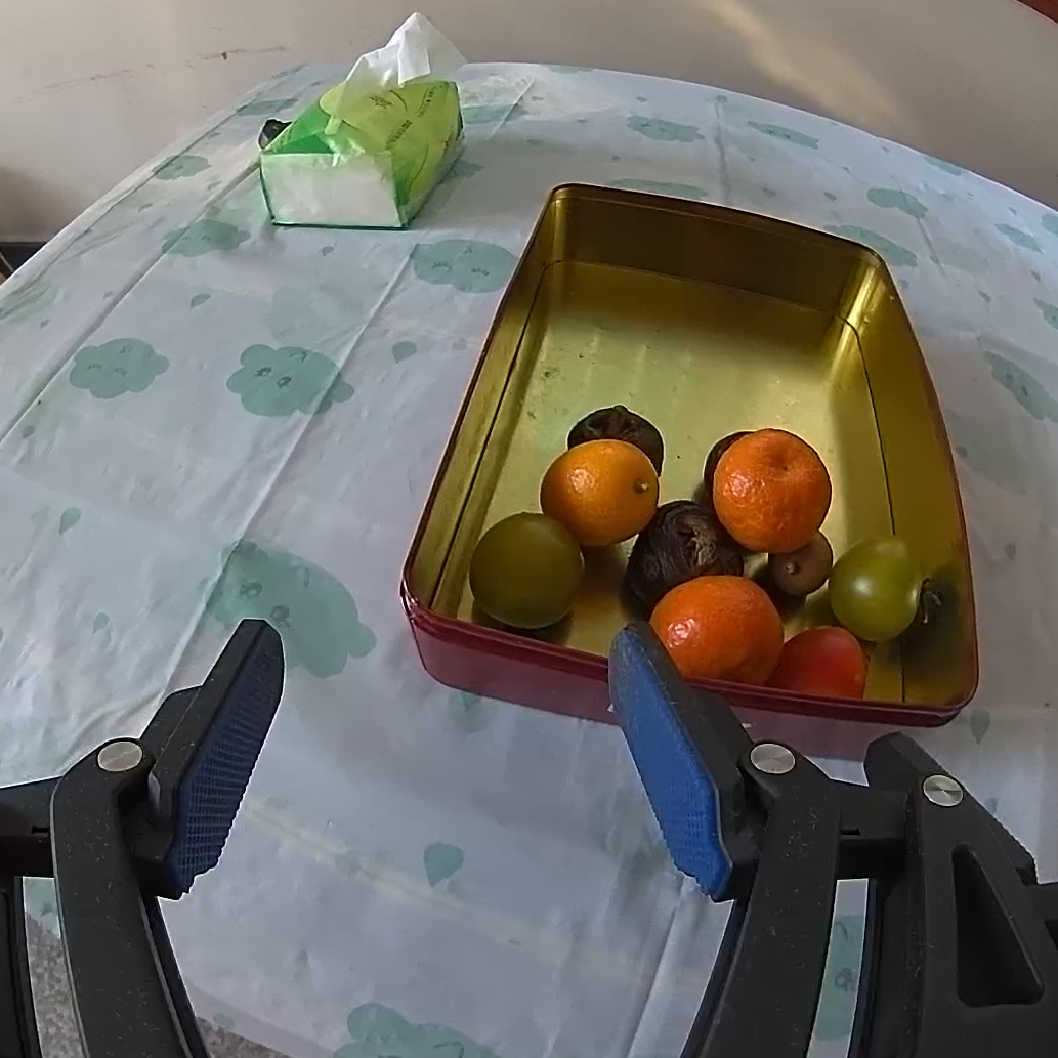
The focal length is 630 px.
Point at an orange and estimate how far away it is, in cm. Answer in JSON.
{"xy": [596, 491], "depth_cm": 18.9}
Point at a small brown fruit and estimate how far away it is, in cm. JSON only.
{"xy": [614, 422], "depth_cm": 22.5}
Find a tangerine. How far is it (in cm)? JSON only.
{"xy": [716, 625], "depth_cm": 15.8}
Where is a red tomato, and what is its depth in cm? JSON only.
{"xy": [824, 662], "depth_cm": 15.9}
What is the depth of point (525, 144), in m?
0.426
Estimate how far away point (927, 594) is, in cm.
16.2
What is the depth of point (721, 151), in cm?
41.7
